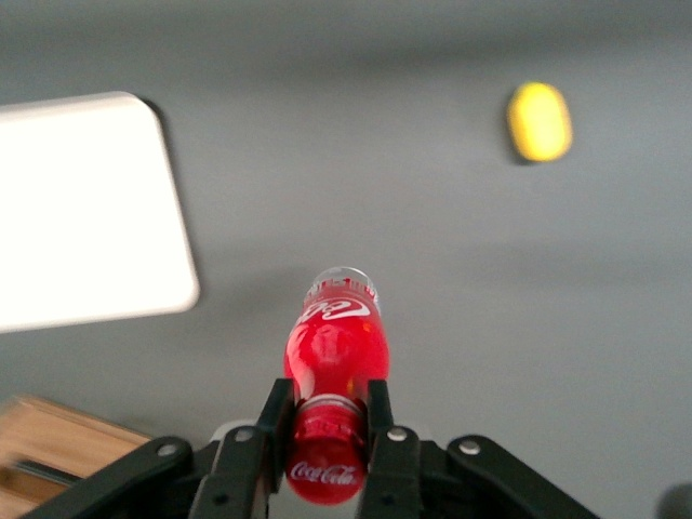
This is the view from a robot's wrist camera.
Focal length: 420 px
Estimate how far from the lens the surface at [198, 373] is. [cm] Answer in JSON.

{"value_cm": 57.2}

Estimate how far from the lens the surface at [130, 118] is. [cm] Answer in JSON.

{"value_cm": 48.1}

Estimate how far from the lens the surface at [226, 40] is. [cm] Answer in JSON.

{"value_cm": 46.1}

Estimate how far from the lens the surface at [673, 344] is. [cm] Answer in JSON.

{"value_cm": 55.9}

